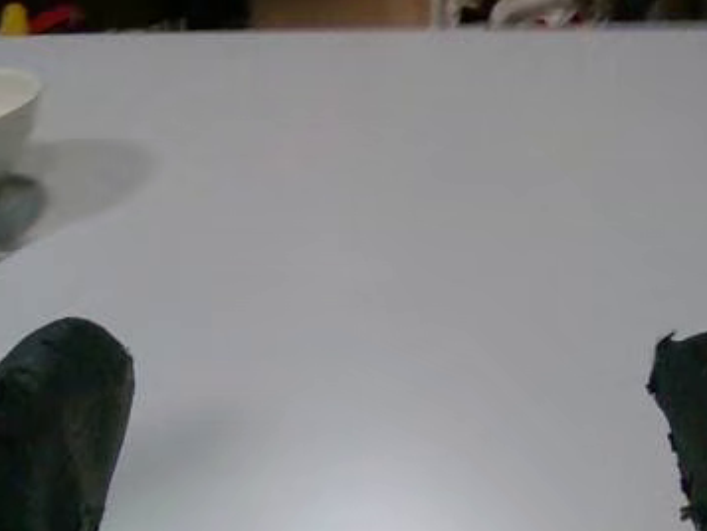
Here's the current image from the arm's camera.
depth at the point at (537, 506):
25 cm.
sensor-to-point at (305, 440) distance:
28 cm.
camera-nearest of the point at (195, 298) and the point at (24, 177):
The point at (195, 298).
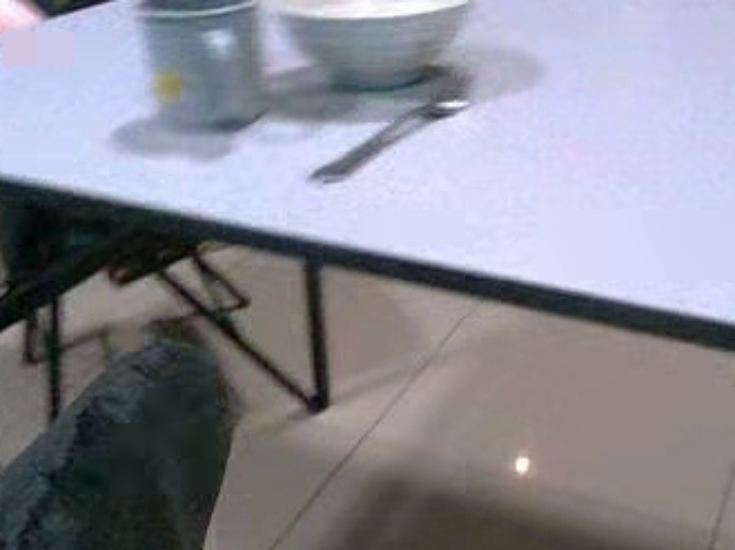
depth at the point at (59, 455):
7 cm.
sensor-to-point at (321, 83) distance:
68 cm.
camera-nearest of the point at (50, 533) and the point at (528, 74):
The point at (50, 533).
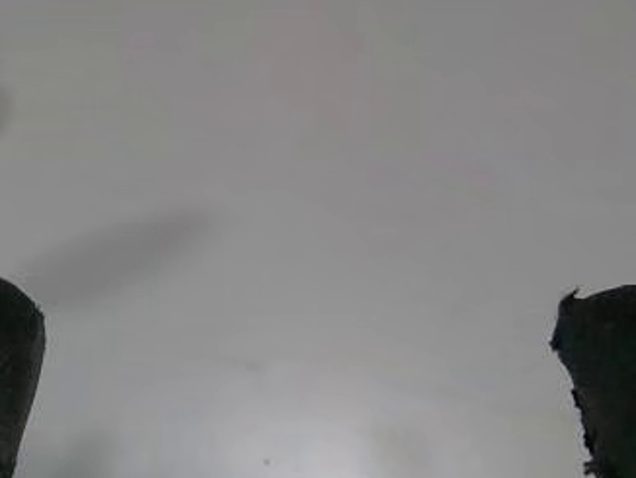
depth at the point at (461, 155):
34 cm.
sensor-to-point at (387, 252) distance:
29 cm.
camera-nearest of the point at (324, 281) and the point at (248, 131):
The point at (324, 281).
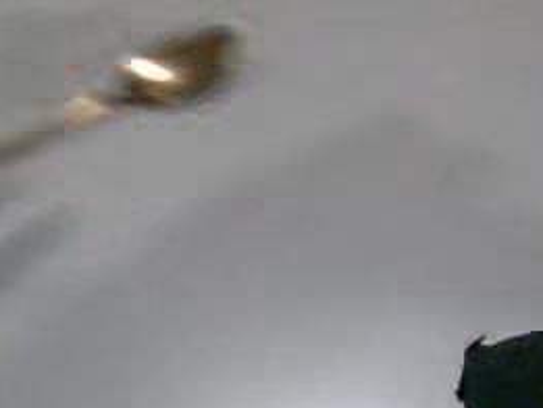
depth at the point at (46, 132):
34 cm.
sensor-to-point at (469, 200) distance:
32 cm.
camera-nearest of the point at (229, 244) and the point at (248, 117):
The point at (229, 244).
